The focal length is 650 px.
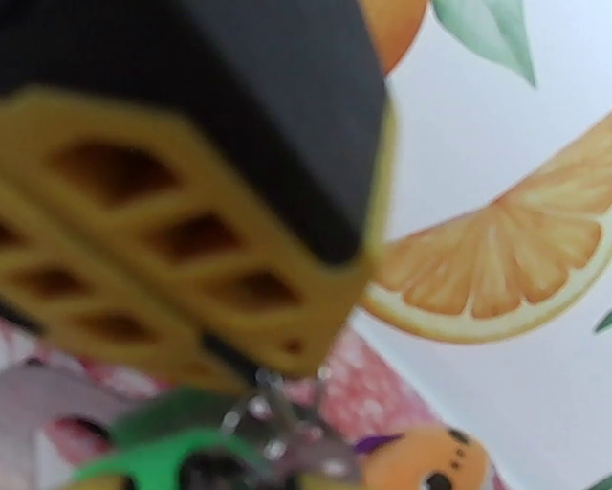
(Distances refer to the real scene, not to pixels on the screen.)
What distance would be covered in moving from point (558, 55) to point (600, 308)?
23.7 cm

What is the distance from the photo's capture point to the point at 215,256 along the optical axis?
0.062 meters

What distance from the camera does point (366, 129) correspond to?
0.069m

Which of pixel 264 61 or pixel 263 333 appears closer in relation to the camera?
pixel 264 61

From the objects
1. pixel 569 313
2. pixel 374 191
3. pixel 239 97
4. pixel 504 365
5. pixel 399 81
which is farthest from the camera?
pixel 399 81

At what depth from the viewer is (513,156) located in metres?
0.588

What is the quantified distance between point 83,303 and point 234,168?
3.2 cm

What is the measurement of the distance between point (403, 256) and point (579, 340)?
208 millimetres

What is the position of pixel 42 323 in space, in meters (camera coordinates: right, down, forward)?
(-0.034, 0.011, 0.077)

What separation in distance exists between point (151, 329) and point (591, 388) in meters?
0.577

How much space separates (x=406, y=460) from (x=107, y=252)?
37.8 cm

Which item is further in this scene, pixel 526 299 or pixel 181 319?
pixel 526 299

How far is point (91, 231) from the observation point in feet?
0.192

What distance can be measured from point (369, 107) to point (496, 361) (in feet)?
1.924

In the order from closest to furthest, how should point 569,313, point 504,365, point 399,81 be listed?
point 569,313
point 504,365
point 399,81

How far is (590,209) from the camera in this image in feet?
1.803

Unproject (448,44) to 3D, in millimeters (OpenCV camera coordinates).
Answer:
(148, -199, 615)

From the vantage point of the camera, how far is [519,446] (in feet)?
1.968

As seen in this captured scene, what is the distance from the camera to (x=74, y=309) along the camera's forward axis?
73 mm

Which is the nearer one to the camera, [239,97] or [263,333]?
[239,97]

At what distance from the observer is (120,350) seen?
0.081 m

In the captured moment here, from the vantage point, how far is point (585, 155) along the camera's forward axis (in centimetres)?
54.8

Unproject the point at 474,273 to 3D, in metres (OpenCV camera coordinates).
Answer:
(0.169, 0.029, 0.621)
